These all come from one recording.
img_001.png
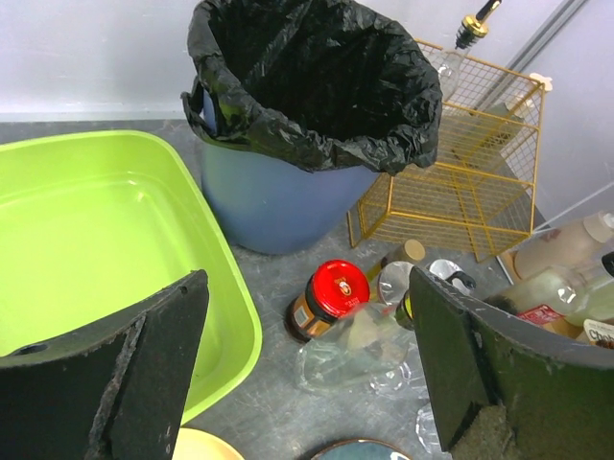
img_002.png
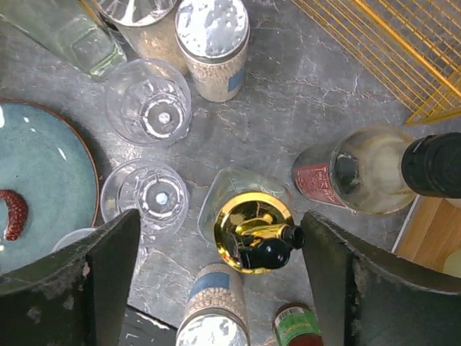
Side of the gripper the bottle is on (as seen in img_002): right
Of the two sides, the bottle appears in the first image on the right.
